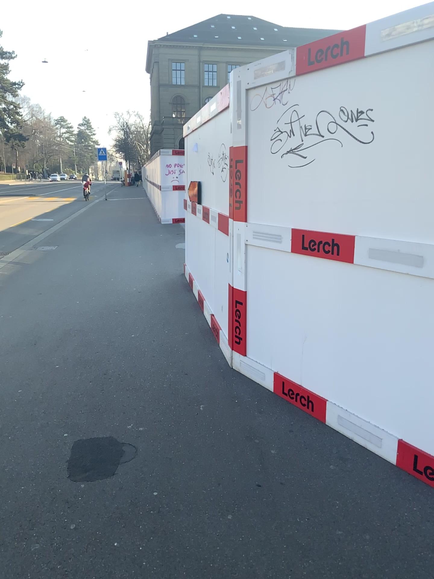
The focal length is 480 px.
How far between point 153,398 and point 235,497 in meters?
1.13

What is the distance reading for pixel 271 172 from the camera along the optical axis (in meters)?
3.01

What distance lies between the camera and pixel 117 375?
3.55m

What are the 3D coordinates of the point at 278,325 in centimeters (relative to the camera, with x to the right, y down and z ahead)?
(41, 28, 316)

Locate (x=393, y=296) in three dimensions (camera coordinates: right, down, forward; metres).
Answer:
(0.87, 0.06, 2.35)

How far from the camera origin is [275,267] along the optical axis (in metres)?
3.11

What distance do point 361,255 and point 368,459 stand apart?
106 cm

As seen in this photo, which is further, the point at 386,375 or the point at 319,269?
the point at 319,269

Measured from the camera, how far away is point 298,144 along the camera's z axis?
276 centimetres

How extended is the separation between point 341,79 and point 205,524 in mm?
2211

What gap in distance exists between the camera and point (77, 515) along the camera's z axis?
82.1 inches

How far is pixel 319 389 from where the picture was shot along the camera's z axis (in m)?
2.87

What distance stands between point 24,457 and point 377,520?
1.78 meters

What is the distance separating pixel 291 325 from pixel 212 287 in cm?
150

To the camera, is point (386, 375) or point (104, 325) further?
point (104, 325)

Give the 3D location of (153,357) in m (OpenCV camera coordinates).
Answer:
(-0.51, 0.60, 3.89)

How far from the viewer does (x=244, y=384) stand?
3.38 m

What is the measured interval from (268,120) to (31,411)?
7.77 ft

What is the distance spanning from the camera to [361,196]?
2420 millimetres

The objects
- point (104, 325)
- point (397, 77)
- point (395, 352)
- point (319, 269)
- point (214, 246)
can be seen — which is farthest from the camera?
point (104, 325)

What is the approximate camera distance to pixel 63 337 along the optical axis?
4.41 meters

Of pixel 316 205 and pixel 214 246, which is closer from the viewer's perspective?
pixel 316 205

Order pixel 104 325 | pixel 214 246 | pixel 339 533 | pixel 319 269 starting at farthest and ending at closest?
pixel 104 325
pixel 214 246
pixel 319 269
pixel 339 533
